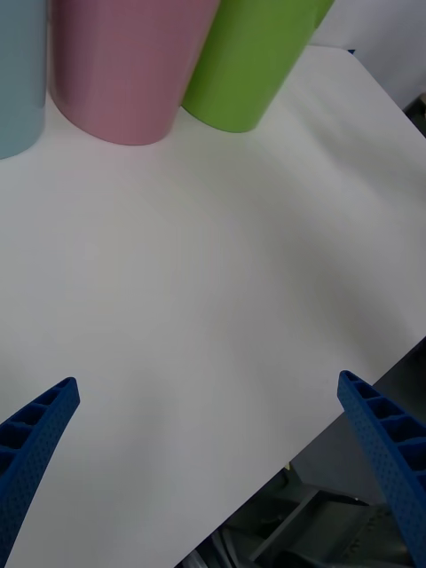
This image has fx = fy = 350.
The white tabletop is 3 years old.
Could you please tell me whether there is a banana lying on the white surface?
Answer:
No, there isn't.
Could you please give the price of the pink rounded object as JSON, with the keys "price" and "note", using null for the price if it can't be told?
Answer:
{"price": null, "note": "The price can't be told from the photo."}
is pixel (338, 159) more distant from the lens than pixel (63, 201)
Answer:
yep
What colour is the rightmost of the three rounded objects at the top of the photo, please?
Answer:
Bright green
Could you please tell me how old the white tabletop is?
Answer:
The white tabletop is 3 years old.
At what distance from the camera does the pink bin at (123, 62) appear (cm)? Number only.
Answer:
31.6
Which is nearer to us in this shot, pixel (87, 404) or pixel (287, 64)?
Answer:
pixel (87, 404)
